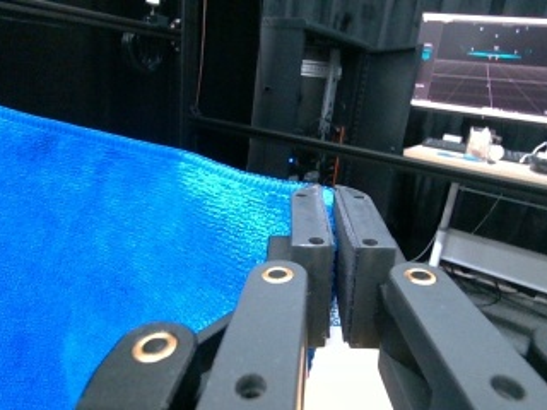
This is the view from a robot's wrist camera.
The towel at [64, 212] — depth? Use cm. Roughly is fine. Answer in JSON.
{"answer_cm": 19}
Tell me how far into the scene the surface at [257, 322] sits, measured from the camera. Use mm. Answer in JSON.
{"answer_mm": 58}
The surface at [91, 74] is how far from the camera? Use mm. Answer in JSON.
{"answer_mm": 1302}
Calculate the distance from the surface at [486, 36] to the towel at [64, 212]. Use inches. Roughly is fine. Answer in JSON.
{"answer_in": 61}
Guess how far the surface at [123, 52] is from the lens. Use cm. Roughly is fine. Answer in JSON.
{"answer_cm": 135}
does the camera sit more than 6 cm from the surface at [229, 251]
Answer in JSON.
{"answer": true}
